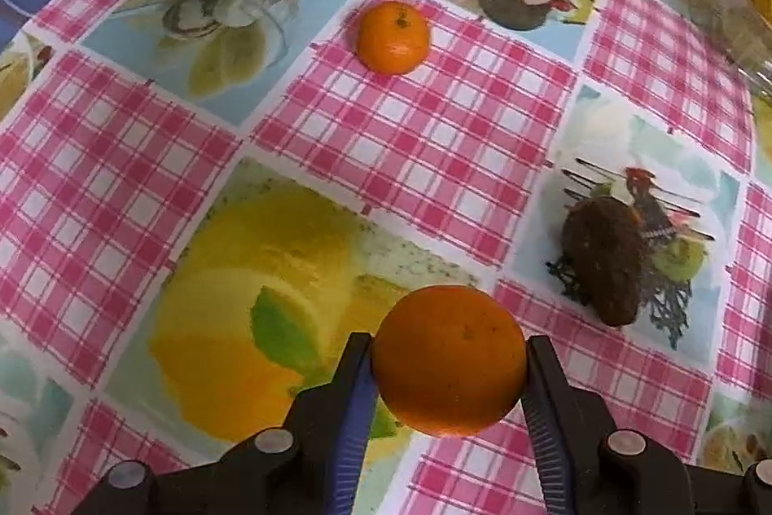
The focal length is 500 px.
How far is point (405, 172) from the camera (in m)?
0.214
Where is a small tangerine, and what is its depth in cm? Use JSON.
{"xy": [392, 37], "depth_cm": 21.1}
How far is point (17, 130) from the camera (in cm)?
17.4
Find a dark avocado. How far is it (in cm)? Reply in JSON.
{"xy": [608, 266], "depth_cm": 19.5}
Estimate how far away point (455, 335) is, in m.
0.099
